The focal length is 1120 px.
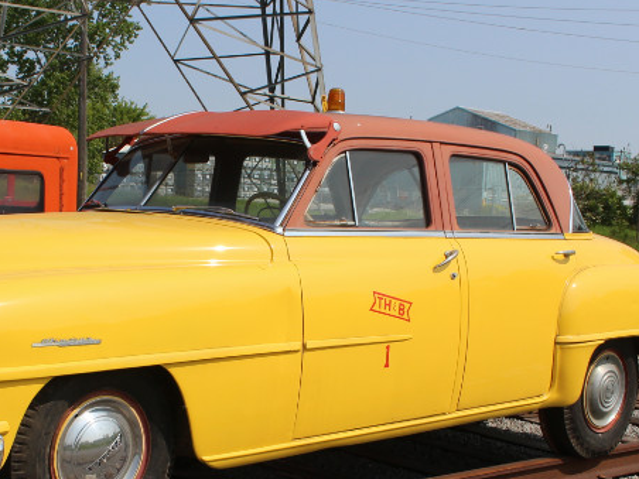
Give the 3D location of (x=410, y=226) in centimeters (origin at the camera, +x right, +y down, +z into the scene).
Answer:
(42, -5, 533)

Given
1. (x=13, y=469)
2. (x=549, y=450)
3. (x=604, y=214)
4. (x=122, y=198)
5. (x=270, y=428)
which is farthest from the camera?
(x=604, y=214)

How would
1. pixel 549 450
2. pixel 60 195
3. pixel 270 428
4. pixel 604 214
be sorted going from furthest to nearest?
pixel 604 214, pixel 60 195, pixel 549 450, pixel 270 428

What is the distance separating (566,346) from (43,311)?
121 inches

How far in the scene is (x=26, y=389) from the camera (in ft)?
12.2

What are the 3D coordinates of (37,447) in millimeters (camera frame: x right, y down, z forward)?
(-984, 724, 3782)

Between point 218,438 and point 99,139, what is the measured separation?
2147 millimetres

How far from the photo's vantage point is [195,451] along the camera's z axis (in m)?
4.25

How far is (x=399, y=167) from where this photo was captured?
5402mm

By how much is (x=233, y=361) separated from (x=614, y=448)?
120 inches

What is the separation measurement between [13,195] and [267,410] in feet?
16.3

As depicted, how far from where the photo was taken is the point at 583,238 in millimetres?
6306

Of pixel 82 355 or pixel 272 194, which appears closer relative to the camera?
pixel 82 355

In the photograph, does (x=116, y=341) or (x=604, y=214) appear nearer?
(x=116, y=341)

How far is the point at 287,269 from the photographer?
4.61m

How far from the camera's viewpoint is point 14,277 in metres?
3.86

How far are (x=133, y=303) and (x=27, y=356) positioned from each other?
0.49 metres

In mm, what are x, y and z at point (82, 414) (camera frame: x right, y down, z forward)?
(-854, 631, 3937)

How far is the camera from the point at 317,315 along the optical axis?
464cm

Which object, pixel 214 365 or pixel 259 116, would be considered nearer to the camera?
pixel 214 365

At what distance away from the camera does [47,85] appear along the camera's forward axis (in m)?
34.4

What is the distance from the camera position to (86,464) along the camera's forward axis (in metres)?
3.97

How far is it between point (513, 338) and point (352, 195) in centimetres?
115
